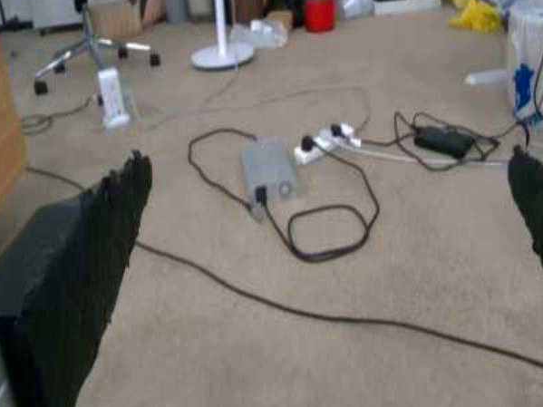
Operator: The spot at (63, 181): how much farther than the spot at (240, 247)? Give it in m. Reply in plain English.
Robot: How much farther the spot at (63, 181) is than the spot at (240, 247) from the camera: 0.4 m.
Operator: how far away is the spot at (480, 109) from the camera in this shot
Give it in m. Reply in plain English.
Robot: The spot at (480, 109) is at a depth of 1.5 m.
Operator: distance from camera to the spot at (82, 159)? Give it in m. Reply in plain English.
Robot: The distance between the lens and the spot at (82, 159) is 1.5 m.
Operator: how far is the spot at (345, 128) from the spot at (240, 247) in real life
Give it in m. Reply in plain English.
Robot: The distance separating the spot at (240, 247) and the spot at (345, 128) is roughly 0.5 m.
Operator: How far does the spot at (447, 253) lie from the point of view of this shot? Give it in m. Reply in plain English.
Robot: The estimated depth of the spot at (447, 253) from the camera is 0.9 m.
